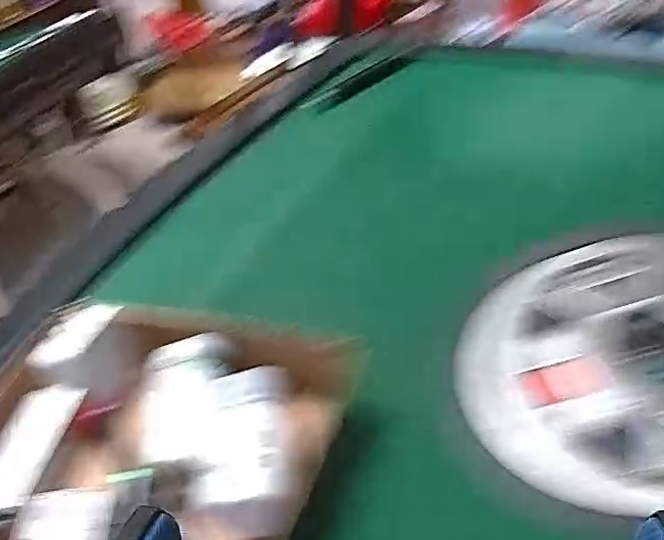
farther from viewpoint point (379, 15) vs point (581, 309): Point (379, 15).
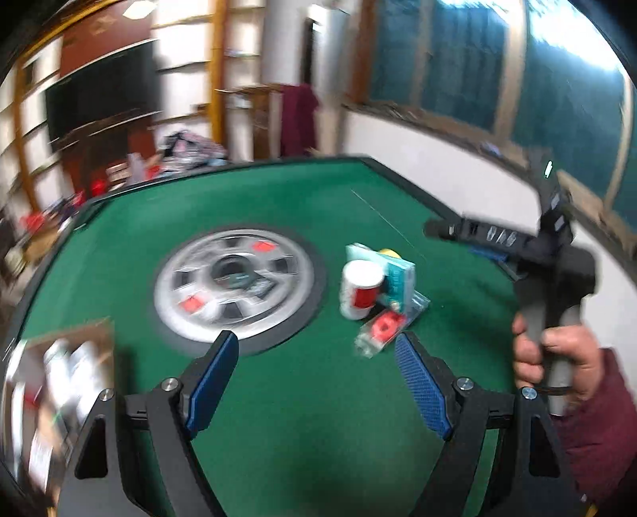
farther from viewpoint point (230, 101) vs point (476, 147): Point (230, 101).
